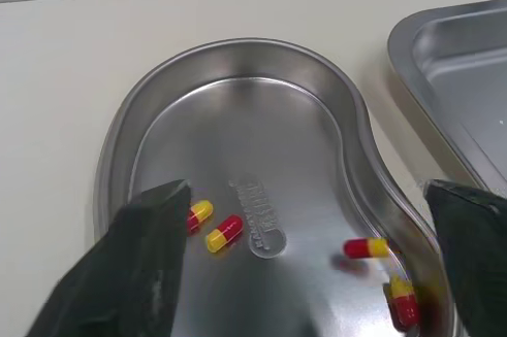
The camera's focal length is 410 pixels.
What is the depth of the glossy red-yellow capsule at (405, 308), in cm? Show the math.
Actual size ≈ 1.7 cm
Opposite edges: (398, 276), (410, 326)
Size in the image = √((410 - 398)² + (326 - 276)²) = 51 px
Distance from the camera = focal length × actual size / size in the image = 410 × 1.7 / 51 = 13.7 cm
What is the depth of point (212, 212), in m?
0.165
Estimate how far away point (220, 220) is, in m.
0.163
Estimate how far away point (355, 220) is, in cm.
16.2
